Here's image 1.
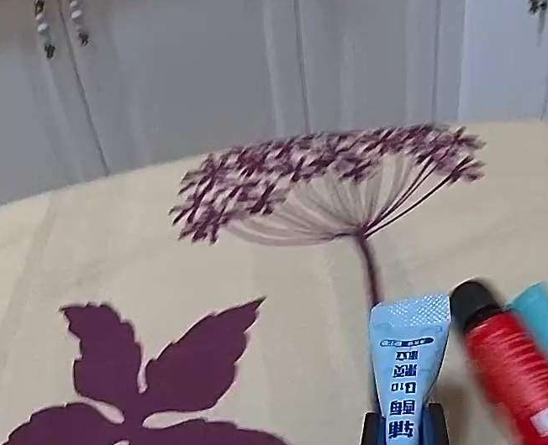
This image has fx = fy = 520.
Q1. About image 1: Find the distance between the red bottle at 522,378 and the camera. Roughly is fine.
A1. Approximately 0.13 m.

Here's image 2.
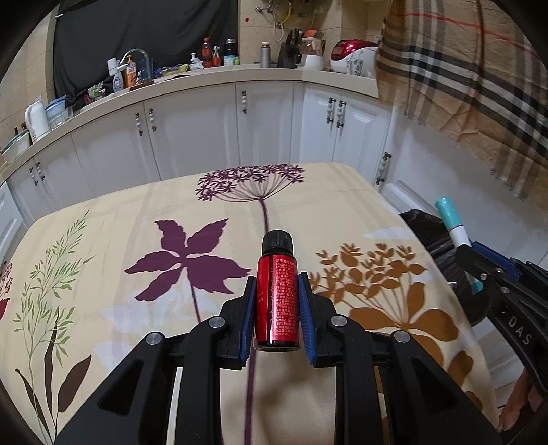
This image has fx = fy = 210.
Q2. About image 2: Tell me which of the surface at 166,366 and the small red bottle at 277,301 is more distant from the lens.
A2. The small red bottle at 277,301, it's more distant.

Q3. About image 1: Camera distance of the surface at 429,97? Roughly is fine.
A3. Roughly 1.11 m from the viewpoint.

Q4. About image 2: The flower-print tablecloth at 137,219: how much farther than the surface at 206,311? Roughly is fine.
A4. The flower-print tablecloth at 137,219 is 0.08 m farther back.

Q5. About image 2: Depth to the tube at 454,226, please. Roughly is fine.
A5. Its depth is about 0.13 m.

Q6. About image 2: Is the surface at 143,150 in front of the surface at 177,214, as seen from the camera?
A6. No.

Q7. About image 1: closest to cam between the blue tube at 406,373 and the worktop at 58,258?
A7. The blue tube is nearer.

